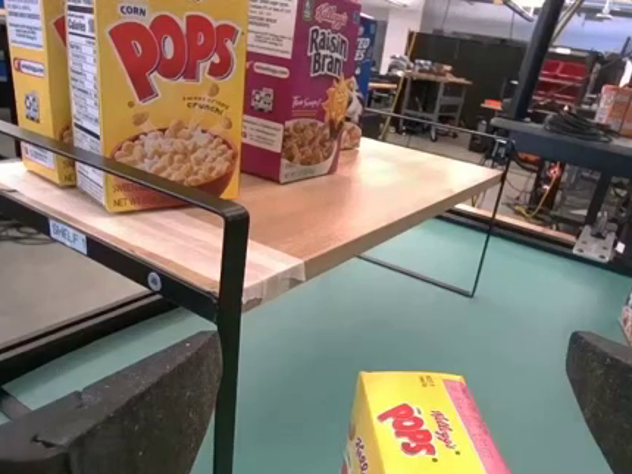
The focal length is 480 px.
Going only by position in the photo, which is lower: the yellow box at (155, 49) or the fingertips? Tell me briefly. In the photo, the fingertips appear lower than the yellow box at (155, 49).
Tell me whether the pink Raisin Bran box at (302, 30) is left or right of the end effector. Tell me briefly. Left, I think.
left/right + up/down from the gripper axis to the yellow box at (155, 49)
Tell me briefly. About 9.8cm left and 7.6cm up.
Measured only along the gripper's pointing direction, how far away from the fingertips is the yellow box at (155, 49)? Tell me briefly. 13.1cm ahead.
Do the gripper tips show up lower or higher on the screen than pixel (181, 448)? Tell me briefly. In the picture, the gripper tips appear higher than pixel (181, 448).
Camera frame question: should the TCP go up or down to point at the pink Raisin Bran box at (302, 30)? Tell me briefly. Move up in the image.
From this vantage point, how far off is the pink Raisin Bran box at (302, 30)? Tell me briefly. About 28.5cm from the camera.
